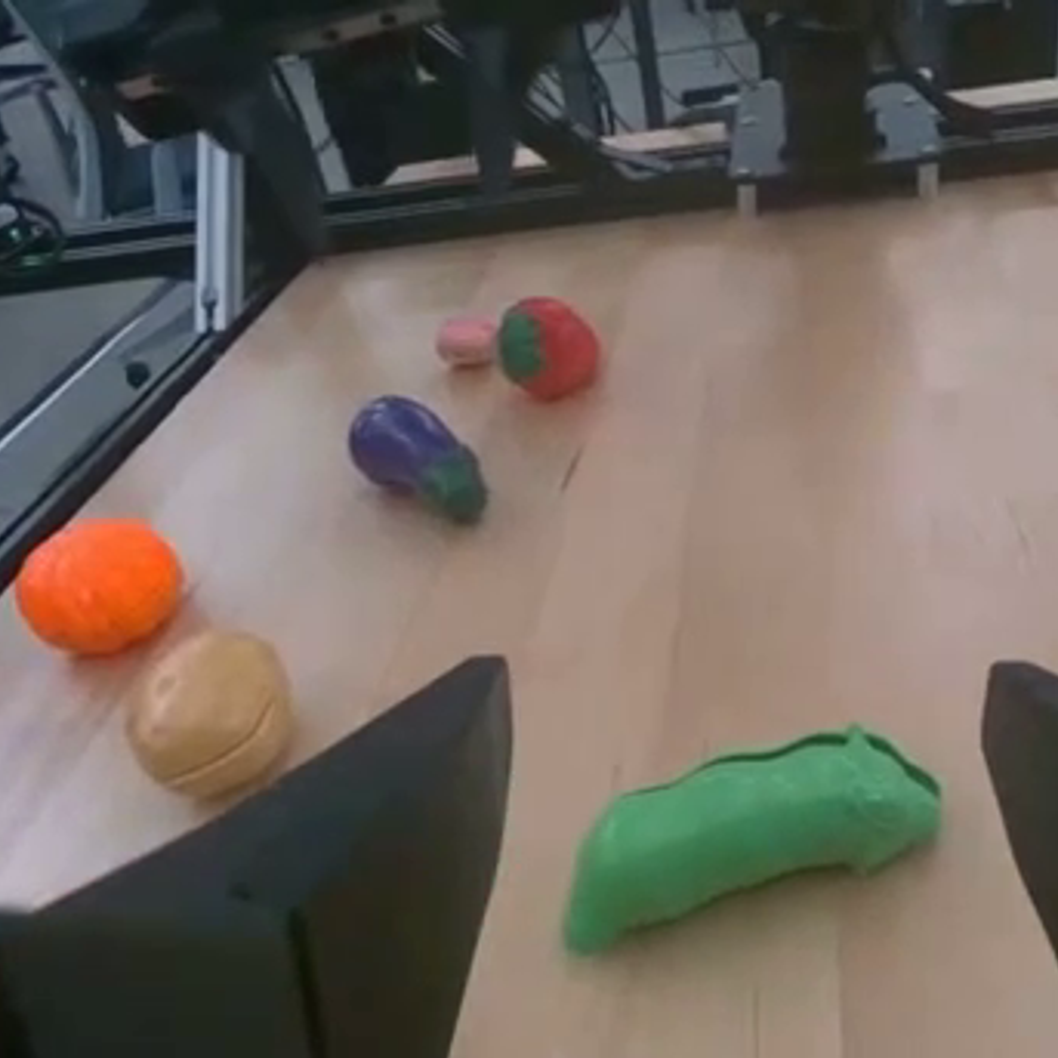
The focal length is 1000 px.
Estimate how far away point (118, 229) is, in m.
0.720
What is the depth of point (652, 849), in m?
0.229
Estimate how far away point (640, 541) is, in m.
0.370
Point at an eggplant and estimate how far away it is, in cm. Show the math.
Position in the image: (411, 458)
Edge pixels: (405, 494), (441, 422)
Size in the image = √((441 − 405)² + (494 − 422)²) = 80 px
Real size ≈ 3.2 cm
Depth = focal length × real size / size in the image = 1000 × 3.2 / 80 = 40.0 cm
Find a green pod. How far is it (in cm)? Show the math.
Position in the image: (815, 803)
Edge pixels: (576, 878), (929, 776)
Size in the image = √((929 − 576)² + (878 − 776)²) = 367 px
Real size ≈ 8.9 cm
Depth = focal length × real size / size in the image = 1000 × 8.9 / 367 = 24.3 cm
